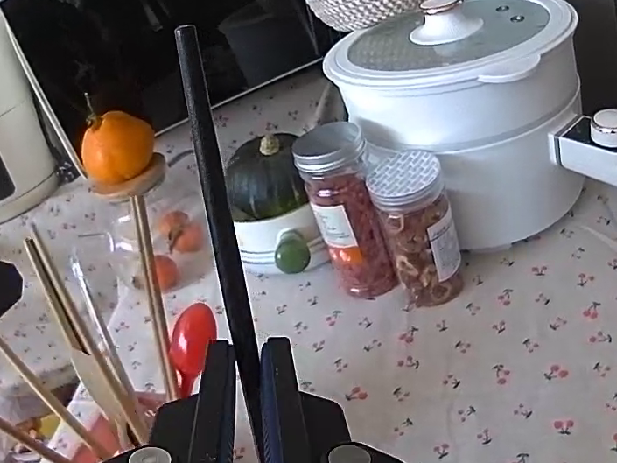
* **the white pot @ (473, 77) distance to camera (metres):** 0.34
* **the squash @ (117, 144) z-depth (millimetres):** 522
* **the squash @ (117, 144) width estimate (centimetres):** 8
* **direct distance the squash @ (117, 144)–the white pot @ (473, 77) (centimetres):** 34
